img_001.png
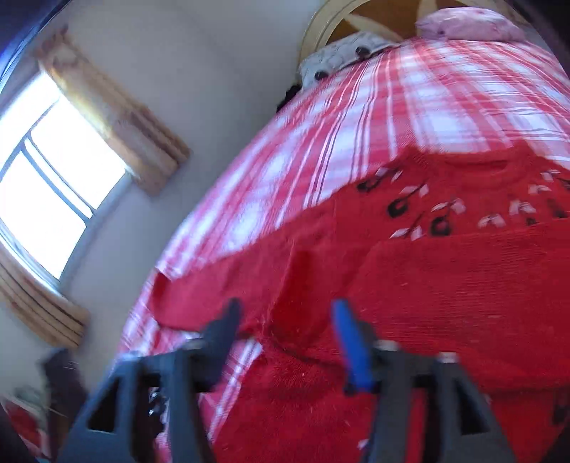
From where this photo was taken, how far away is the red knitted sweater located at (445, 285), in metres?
Roughly 0.122 meters.
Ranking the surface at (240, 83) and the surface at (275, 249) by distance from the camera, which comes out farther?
The surface at (240, 83).
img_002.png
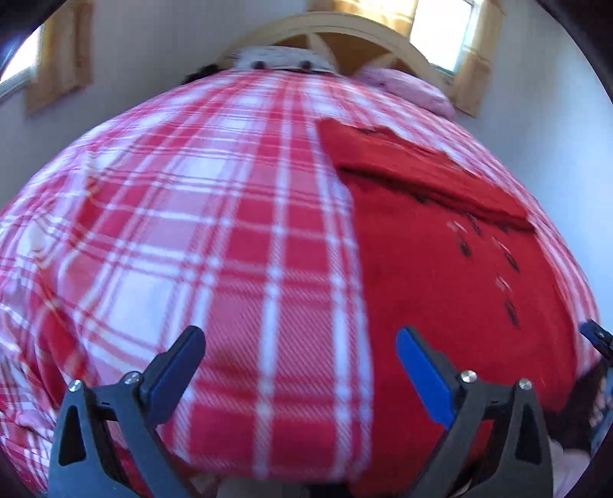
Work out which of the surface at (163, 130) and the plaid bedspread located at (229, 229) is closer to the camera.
The plaid bedspread located at (229, 229).
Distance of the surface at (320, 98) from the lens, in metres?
Roughly 0.521 meters.
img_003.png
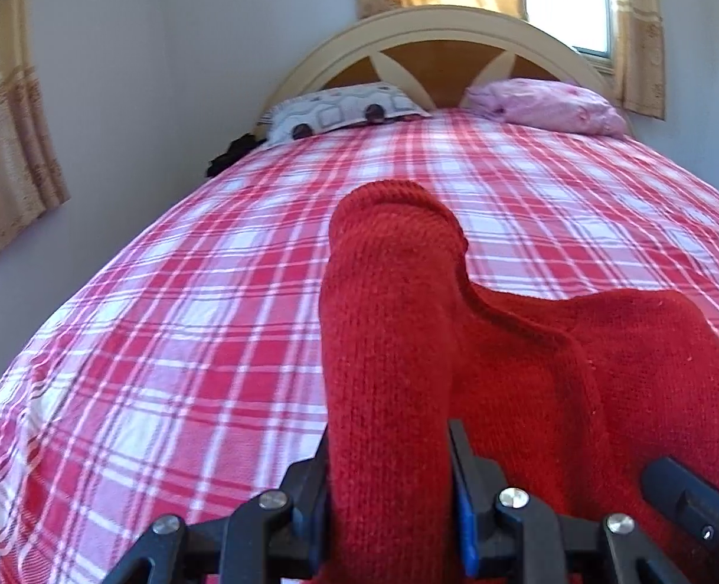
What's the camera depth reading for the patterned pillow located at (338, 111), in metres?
Roughly 1.215 meters.
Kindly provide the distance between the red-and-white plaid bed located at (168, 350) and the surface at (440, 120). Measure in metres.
Roughly 1.226 meters.
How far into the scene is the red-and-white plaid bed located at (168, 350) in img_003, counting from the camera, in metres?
Roughly 0.325 meters.
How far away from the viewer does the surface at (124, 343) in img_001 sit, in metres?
Roughly 0.407 meters.
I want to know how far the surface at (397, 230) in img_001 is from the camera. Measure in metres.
Roughly 0.175 meters.
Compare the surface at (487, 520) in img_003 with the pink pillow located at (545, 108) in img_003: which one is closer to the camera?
The surface at (487, 520) in img_003.
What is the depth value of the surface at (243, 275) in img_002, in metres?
Roughly 0.146 meters.
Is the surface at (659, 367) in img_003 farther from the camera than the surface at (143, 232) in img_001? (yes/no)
No.
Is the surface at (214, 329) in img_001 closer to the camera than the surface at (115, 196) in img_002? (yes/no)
Yes.
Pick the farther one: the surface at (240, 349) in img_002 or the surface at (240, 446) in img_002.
The surface at (240, 349) in img_002.
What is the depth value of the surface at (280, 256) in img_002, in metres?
Roughly 0.160 meters.
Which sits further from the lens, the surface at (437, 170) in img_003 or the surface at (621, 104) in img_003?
The surface at (621, 104) in img_003.
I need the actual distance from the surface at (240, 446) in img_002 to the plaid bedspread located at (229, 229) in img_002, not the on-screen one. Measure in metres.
Roughly 0.143 meters.
